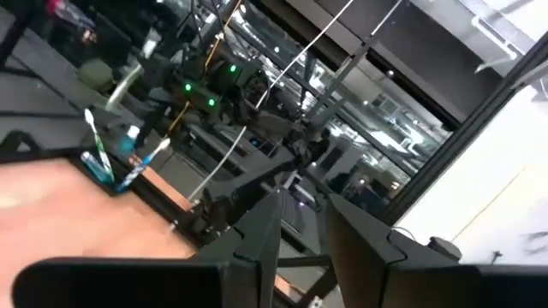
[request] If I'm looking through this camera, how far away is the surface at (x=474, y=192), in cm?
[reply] 281.9 cm
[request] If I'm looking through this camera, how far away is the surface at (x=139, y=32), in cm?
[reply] 362.9 cm
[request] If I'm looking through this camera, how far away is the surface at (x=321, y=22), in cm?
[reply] 319.4 cm
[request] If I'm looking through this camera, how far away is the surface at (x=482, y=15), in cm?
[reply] 264.7 cm
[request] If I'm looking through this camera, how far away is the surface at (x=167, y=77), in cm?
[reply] 56.1 cm
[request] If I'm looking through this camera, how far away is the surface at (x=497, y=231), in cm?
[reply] 281.1 cm
